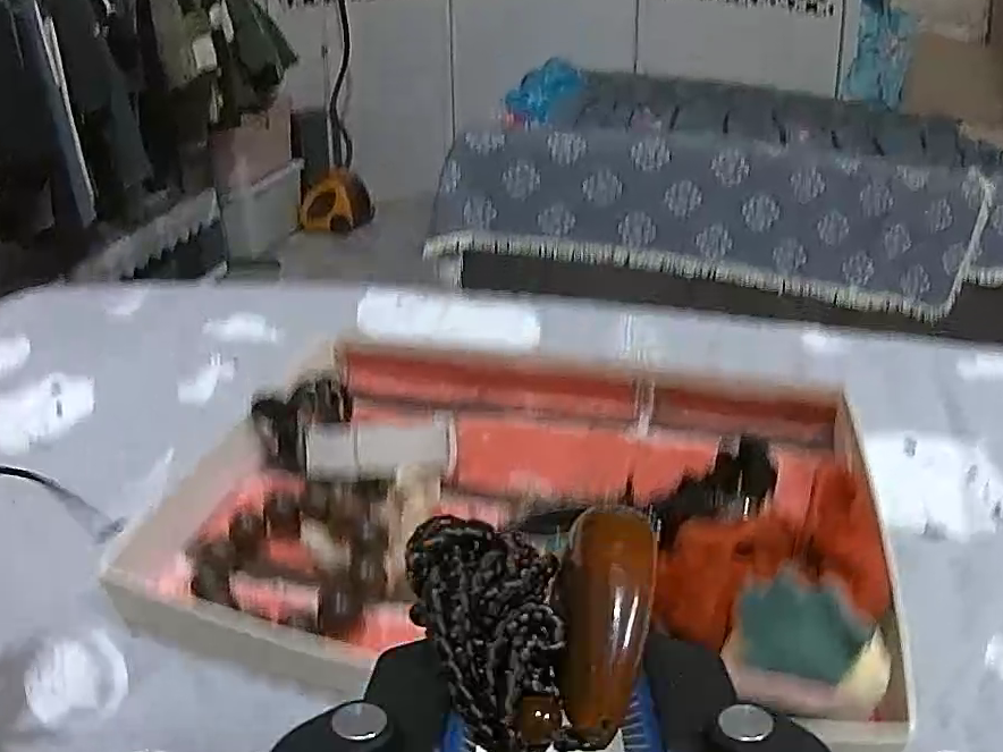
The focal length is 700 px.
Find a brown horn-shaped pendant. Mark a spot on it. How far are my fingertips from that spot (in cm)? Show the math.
Where the fingertips would meet: pixel (545, 613), depth ≈ 12.9 cm
Brown horn-shaped pendant: pixel (607, 575), depth ≈ 9.5 cm
Ahead = object depth − fingertip depth = 9.5 − 12.9 = -3.4 cm
Right of the fingertips ≈ 0.8 cm
Down from the fingertips ≈ -1.5 cm
Distance = √(ahead² + right² + down²) = √((-3.4)² + 0.8² + (-1.5)²) = 3.8 cm
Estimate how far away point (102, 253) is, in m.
1.85
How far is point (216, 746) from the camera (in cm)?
22.7
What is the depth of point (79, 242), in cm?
159.3
